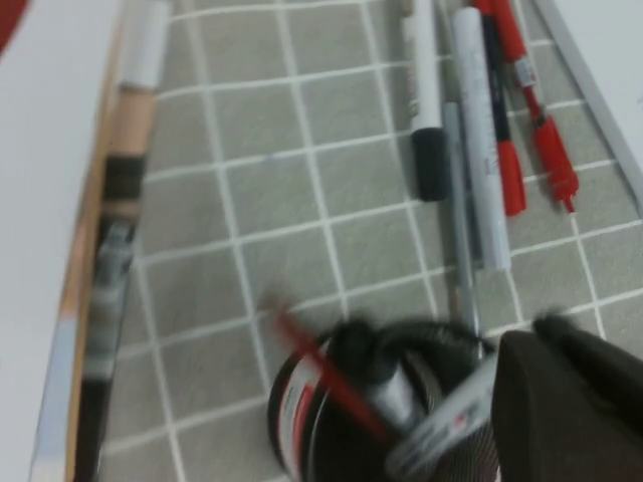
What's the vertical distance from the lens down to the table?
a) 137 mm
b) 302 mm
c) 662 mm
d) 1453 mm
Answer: b)
